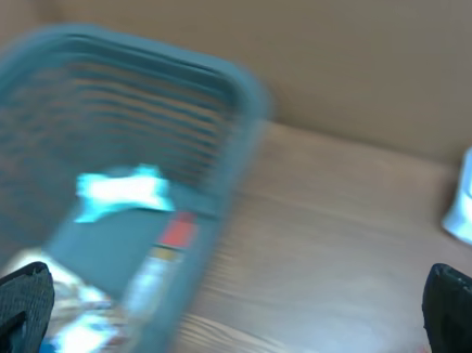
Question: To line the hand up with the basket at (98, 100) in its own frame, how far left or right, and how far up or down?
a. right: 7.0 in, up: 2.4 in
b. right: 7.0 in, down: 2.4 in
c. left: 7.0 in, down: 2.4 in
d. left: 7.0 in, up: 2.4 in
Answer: c

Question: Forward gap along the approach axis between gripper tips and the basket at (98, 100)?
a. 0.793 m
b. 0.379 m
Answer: b

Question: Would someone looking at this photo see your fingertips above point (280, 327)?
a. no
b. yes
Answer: b

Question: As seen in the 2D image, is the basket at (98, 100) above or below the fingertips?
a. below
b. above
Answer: b

